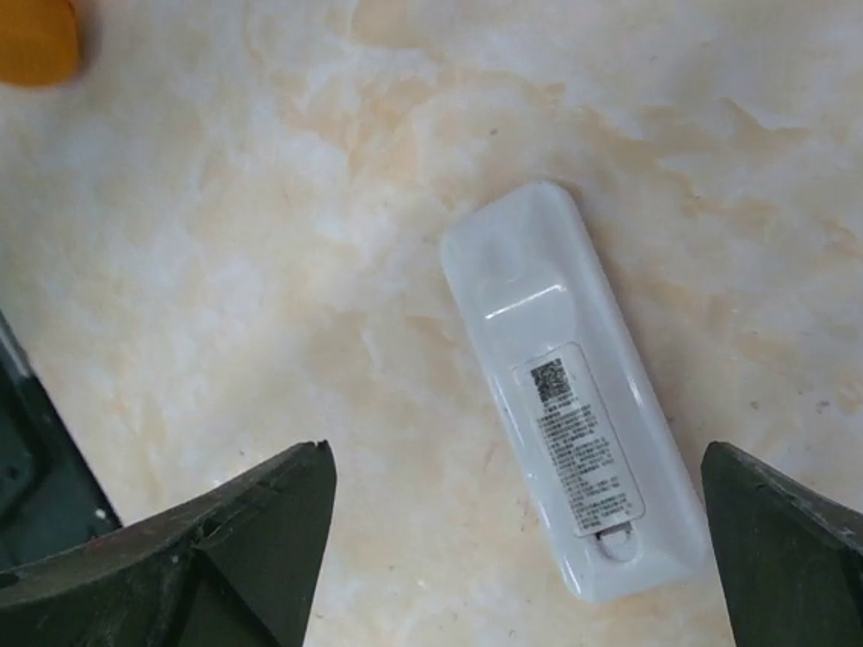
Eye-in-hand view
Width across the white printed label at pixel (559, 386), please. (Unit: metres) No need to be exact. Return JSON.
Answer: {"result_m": 0.02}
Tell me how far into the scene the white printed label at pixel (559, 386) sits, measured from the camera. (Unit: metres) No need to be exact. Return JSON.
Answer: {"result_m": 0.20}
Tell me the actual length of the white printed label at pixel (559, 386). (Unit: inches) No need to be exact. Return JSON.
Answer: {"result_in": 2}
